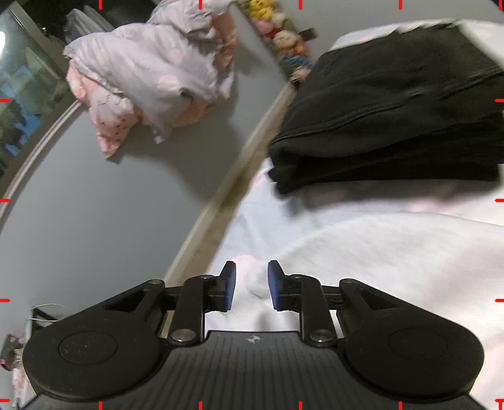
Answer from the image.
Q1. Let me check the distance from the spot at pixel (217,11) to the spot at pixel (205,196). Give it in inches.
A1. 40.4 inches.

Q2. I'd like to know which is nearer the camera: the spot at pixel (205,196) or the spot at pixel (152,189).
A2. The spot at pixel (152,189).

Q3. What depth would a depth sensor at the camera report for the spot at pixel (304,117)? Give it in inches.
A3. 9.1 inches.

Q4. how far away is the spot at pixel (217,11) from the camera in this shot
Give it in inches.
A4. 34.5 inches.

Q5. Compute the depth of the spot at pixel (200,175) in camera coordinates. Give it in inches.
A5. 47.0 inches.

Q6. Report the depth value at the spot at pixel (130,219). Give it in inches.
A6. 37.6 inches.

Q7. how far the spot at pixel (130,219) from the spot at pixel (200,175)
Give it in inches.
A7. 16.8 inches.

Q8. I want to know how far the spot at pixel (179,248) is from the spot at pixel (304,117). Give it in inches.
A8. 42.2 inches.

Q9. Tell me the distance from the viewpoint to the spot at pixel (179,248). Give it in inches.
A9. 45.9 inches.

